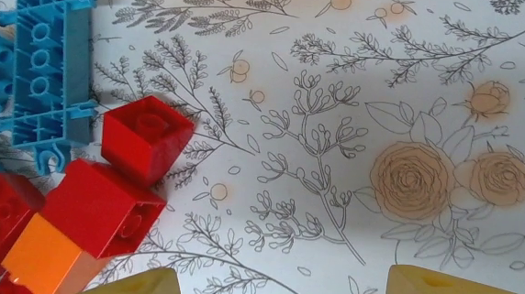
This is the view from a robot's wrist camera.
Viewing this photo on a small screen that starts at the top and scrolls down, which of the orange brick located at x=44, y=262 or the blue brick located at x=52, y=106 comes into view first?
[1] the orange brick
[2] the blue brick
[2] the blue brick
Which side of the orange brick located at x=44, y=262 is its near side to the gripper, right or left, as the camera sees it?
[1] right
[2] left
[1] right
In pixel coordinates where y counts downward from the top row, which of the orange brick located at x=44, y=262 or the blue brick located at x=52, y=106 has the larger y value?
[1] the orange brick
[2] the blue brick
[1] the orange brick
